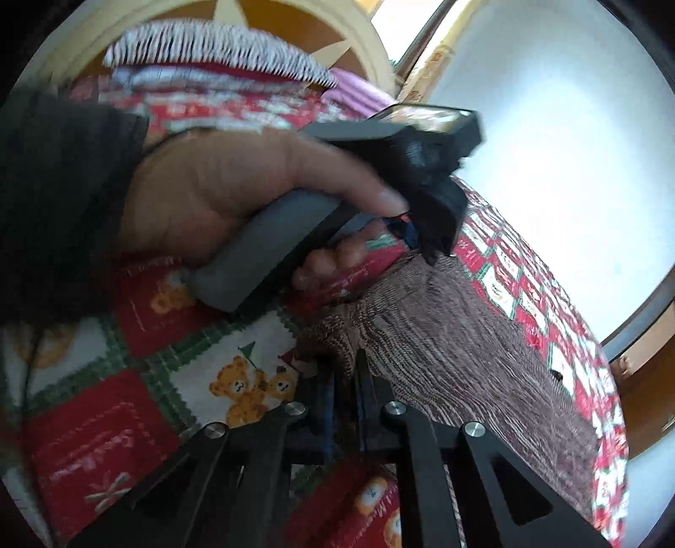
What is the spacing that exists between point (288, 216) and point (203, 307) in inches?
2.46

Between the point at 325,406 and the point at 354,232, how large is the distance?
103 mm

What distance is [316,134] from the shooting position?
0.115 metres

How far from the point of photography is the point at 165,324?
0.102 meters

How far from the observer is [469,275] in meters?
0.314

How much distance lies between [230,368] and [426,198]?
0.130 metres

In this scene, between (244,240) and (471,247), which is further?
(471,247)

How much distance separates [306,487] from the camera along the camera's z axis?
0.085m

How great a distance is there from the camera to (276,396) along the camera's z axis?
107 millimetres

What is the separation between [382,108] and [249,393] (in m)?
0.983

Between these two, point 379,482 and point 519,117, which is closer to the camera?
point 379,482

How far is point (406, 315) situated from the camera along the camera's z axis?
17.8 cm

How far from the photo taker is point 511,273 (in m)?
0.444

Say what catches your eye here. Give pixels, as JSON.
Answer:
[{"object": "striped pillow", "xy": [211, 47]}]

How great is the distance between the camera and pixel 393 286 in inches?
7.47

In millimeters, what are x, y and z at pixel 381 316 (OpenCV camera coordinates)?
(26, 17, 165)

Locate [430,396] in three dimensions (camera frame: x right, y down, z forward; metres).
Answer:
(0.054, 0.064, 0.140)
